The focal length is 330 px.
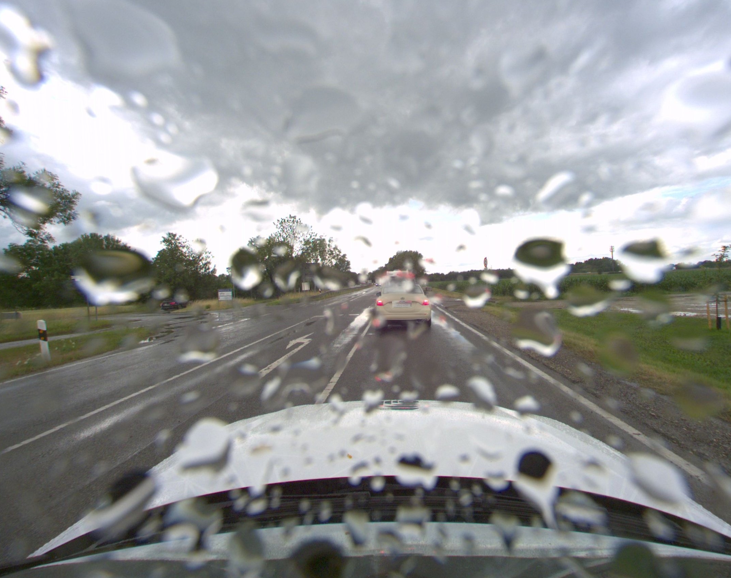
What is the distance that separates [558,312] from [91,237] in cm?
6191

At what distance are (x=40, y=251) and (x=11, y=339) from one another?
52791 millimetres

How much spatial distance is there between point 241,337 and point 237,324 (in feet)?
15.3

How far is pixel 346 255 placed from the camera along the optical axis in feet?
217

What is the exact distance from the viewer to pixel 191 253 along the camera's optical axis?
53461mm

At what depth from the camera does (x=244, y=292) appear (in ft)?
203

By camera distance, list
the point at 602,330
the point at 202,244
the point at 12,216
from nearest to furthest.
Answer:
the point at 602,330 < the point at 12,216 < the point at 202,244

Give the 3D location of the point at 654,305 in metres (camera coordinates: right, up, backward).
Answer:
(17.42, -0.96, -18.63)

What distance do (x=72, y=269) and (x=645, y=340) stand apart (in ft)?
212

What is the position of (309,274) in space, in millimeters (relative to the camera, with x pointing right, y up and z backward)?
(-7973, 2106, -48596)

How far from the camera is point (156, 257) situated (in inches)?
1964

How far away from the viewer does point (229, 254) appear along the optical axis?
103 feet

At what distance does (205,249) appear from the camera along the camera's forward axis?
56475 mm

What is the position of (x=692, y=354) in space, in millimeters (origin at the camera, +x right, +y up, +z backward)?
(7985, -1564, -7551)

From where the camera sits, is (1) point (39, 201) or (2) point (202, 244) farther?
(2) point (202, 244)

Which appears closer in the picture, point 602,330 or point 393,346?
point 393,346

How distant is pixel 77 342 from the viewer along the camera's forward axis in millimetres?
11396

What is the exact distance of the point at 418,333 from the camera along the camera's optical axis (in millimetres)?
9037

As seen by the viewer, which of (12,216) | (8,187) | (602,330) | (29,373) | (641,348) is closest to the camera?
(29,373)

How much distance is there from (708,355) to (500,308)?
9.61 meters

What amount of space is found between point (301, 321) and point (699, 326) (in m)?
14.1

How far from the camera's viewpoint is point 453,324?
10755 mm

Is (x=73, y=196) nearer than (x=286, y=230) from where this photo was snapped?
Yes
